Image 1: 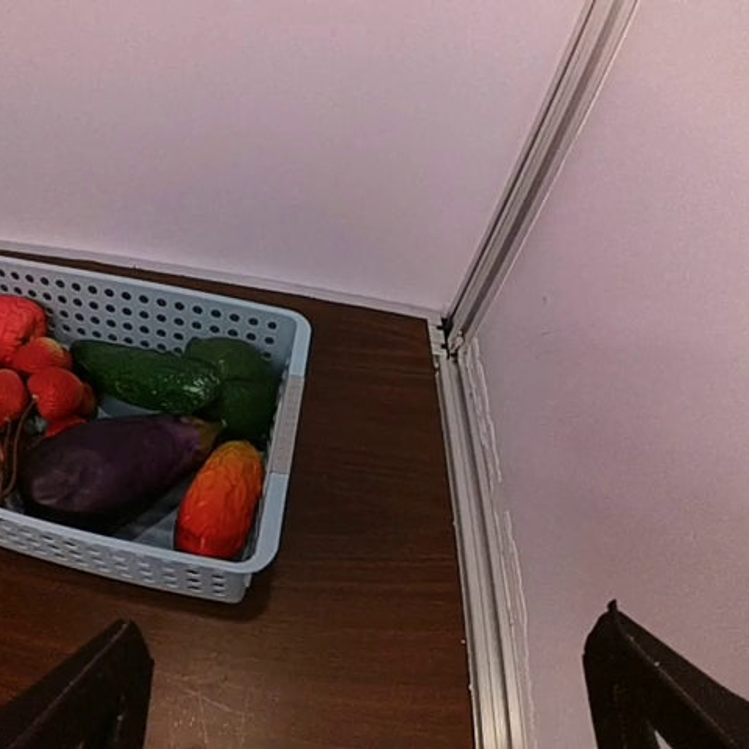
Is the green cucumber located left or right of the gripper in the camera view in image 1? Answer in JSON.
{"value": "left"}
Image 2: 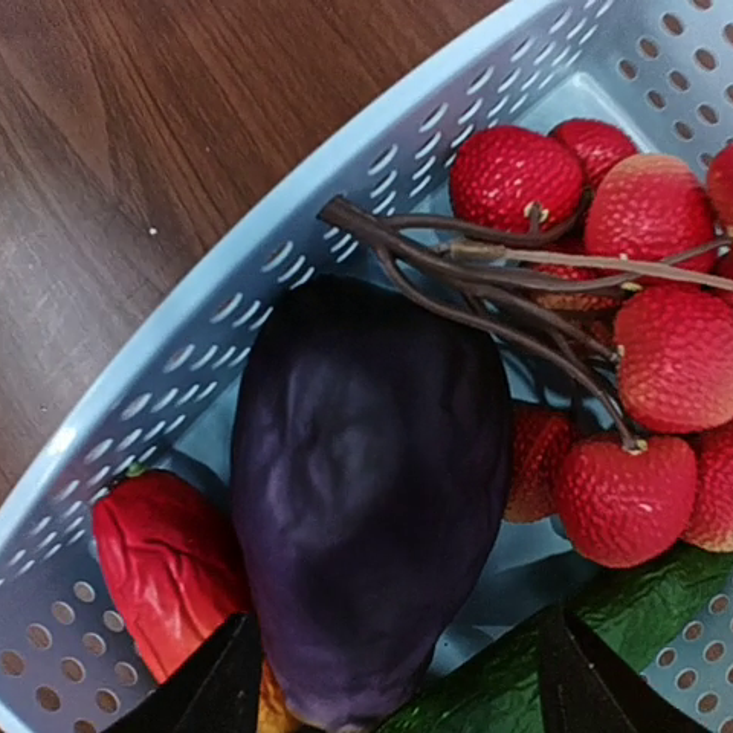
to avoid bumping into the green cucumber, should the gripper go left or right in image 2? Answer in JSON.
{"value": "left"}
